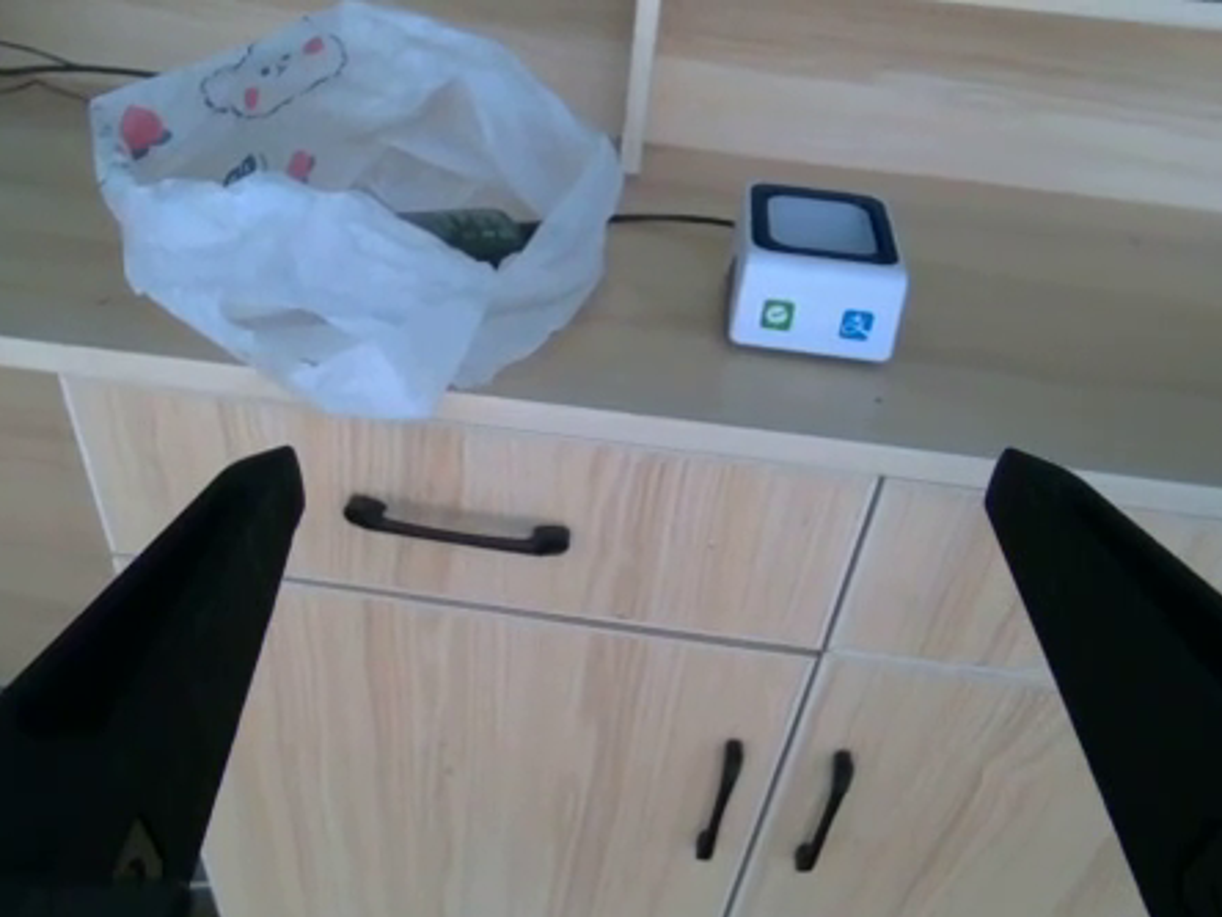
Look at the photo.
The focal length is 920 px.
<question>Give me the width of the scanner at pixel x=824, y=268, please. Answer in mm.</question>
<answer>93 mm</answer>
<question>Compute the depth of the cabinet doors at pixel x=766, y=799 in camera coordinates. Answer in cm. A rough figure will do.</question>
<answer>63 cm</answer>
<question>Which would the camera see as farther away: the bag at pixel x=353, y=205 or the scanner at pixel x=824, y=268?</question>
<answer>the scanner</answer>
